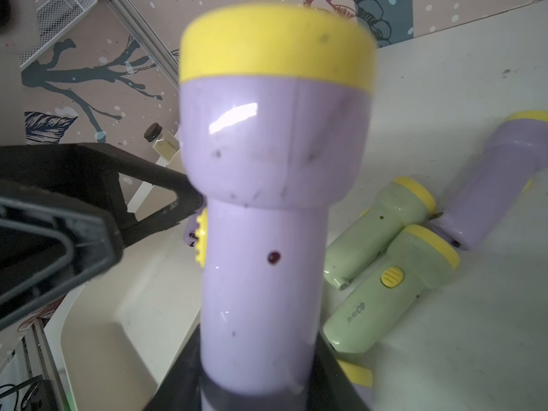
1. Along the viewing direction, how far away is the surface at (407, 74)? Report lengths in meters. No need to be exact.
about 0.36m
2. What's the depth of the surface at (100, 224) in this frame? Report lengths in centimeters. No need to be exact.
about 6cm
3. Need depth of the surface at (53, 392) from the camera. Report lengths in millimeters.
about 365mm
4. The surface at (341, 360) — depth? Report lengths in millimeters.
about 200mm
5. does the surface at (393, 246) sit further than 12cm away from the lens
yes
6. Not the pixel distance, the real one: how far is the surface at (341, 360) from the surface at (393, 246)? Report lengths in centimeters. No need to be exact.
about 10cm
